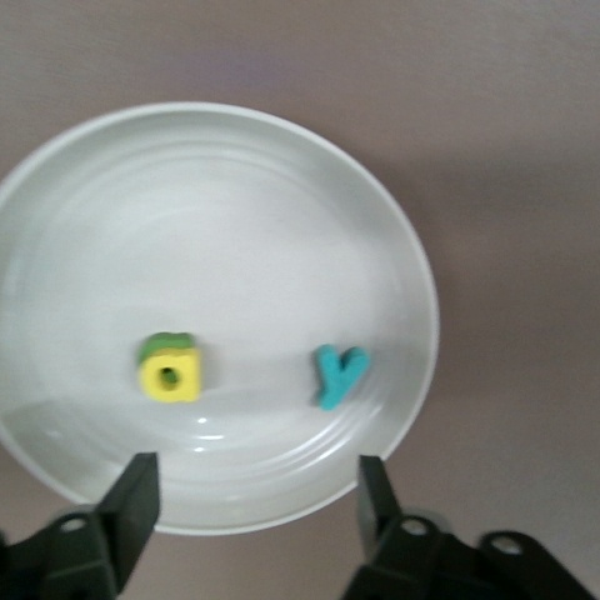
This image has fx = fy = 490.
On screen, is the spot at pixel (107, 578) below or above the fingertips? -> below
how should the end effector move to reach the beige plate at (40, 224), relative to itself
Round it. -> 9cm to the left, 9cm up, 4cm forward
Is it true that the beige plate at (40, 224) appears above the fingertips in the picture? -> yes
